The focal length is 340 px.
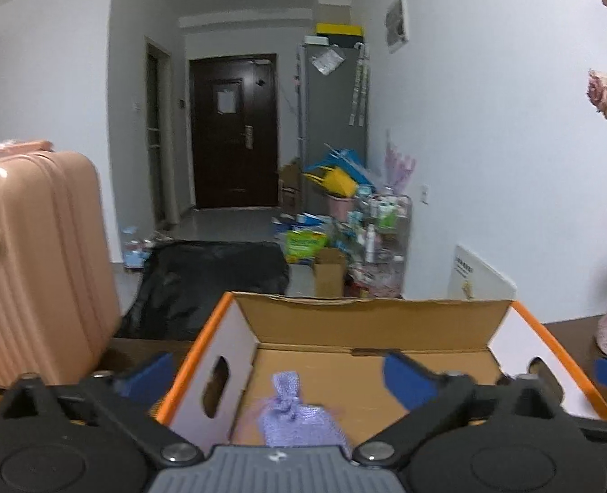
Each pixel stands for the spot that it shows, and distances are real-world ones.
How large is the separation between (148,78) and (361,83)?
7.009 feet

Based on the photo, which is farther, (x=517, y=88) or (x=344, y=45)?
(x=344, y=45)

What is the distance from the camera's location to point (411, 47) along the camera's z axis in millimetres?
1556

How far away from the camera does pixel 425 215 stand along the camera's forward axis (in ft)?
5.346

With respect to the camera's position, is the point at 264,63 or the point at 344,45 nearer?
the point at 344,45

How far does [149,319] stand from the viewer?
0.968 m

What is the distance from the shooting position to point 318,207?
109.62 inches

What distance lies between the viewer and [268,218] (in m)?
4.078

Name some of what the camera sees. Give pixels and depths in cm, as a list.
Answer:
- purple burlap pouch (296, 413): 20.5 cm
- pink suitcase (6, 259): 18.3 cm
- open cardboard box (371, 317): 34.6 cm

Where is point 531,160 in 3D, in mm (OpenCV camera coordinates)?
(667, -261, 796)

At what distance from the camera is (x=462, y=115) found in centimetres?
117.6

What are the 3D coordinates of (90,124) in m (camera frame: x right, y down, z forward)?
(-1.551, -0.945, 2.024)

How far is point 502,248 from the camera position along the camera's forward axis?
0.971 meters

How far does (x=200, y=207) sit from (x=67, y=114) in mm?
2664

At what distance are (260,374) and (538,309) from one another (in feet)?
2.770

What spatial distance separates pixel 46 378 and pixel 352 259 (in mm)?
1950

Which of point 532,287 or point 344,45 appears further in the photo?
point 344,45

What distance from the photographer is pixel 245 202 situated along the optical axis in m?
4.594
